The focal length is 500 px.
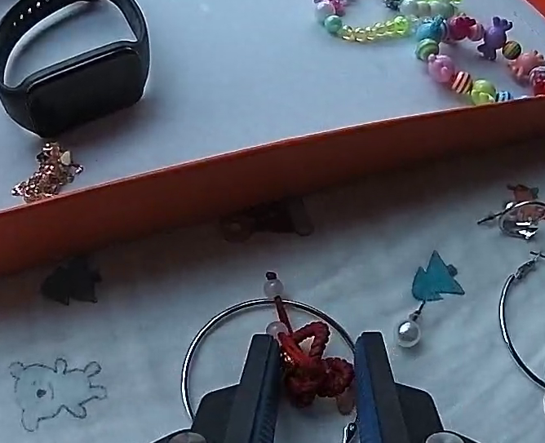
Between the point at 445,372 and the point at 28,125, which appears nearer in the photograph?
the point at 445,372

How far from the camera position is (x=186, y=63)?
0.640 feet

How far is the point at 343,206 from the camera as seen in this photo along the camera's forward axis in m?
0.163

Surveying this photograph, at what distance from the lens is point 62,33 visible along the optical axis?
0.662 feet

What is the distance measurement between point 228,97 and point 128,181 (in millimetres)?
74

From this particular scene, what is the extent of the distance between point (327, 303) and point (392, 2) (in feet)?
0.543

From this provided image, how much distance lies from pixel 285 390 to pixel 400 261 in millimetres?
56

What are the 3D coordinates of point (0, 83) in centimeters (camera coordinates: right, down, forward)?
(-9.7, -4.8, 15.3)

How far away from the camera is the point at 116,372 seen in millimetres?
127

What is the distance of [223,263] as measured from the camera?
0.148 metres

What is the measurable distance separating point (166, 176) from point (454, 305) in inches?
3.67

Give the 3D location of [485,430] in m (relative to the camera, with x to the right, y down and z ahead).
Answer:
(0.059, 0.060, 0.124)

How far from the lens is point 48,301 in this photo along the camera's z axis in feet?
0.445

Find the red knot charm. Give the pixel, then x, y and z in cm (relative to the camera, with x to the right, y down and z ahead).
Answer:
[313, 373], at (1.0, 3.8, 12.2)

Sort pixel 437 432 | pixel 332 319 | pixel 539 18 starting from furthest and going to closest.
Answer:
pixel 539 18, pixel 332 319, pixel 437 432

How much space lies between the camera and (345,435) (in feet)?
0.397

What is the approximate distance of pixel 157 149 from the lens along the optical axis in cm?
16.9

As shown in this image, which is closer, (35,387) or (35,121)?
(35,387)
